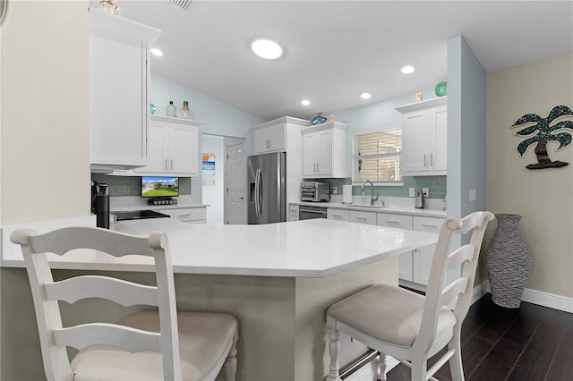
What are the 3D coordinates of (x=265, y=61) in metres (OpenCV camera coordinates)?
(-0.27, -1.66, 3.79)

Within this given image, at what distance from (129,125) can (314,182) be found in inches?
141

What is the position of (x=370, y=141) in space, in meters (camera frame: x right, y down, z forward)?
(1.33, -0.77, 4.68)

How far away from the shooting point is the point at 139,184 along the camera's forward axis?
14.8ft

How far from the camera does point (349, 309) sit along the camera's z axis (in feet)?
4.16

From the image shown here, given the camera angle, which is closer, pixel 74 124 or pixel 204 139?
pixel 74 124

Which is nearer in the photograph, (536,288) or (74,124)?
(74,124)

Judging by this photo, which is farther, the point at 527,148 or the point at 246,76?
the point at 246,76

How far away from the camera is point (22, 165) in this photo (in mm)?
1207

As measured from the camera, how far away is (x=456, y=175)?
276cm

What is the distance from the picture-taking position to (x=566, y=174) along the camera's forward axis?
2.84 m

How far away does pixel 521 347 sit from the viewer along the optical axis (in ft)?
7.25

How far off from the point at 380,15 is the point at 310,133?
254cm

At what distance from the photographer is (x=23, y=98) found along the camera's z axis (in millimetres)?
1211

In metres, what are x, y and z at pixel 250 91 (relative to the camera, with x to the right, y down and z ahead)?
(-0.59, -1.61, 4.79)

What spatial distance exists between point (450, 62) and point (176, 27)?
2.91 metres

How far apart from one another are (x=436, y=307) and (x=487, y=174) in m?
2.97

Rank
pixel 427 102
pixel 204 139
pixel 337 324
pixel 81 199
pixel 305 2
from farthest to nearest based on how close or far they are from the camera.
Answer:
pixel 204 139 → pixel 427 102 → pixel 305 2 → pixel 81 199 → pixel 337 324

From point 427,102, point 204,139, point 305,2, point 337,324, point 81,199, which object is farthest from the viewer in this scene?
point 204,139

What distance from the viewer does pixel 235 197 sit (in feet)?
19.9

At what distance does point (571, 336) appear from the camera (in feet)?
7.73

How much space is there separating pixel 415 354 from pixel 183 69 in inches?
178

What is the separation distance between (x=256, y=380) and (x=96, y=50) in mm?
1922
